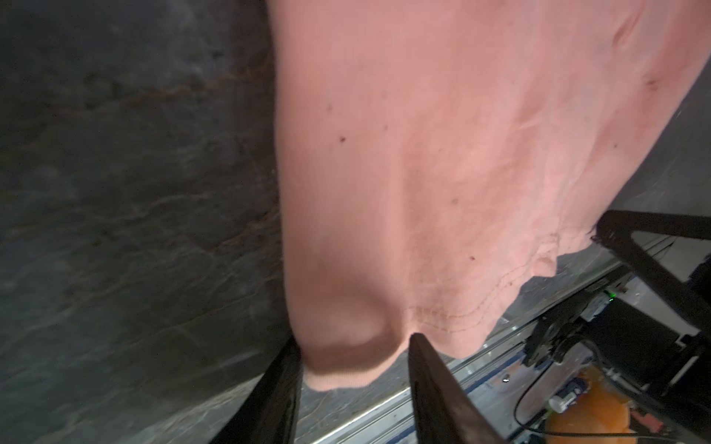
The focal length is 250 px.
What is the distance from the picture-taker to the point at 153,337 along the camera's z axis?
6.8cm

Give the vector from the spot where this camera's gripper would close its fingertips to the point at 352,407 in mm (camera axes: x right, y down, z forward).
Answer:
(-1, 50, 44)

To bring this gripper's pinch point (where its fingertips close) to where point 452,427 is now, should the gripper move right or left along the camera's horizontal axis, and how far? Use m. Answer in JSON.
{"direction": "right", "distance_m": 0.023}

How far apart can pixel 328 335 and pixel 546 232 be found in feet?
0.40

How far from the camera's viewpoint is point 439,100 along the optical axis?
0.07 m

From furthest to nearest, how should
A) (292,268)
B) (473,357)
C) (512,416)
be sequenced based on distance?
(512,416), (473,357), (292,268)

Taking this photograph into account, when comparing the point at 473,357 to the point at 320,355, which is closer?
the point at 320,355

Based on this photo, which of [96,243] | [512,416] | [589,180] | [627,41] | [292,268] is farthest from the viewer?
[512,416]

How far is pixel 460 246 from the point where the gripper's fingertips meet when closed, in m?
0.06

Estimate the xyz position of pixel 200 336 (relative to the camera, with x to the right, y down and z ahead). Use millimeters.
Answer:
(-47, 35, 75)

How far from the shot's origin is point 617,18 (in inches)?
3.44

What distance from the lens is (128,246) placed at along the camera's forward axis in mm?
56

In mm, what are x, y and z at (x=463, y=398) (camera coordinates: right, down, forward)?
(28, 44, 63)

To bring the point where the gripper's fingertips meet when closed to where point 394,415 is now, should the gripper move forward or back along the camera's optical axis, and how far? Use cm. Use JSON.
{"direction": "forward", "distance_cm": 7.5}

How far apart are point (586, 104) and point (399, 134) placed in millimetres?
89

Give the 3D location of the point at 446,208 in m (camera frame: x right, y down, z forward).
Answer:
(0.031, -0.002, 0.083)

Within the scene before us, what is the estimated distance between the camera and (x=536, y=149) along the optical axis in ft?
0.28

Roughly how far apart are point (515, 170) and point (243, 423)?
10.9 cm

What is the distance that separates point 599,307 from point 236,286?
1.137ft

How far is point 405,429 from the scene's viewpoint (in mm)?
191

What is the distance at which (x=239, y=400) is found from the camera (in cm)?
9.5

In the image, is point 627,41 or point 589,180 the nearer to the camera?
point 627,41

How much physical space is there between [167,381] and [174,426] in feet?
0.07

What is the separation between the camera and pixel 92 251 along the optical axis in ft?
0.18

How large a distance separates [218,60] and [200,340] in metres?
0.07

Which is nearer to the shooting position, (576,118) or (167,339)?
(167,339)

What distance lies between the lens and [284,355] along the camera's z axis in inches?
3.39
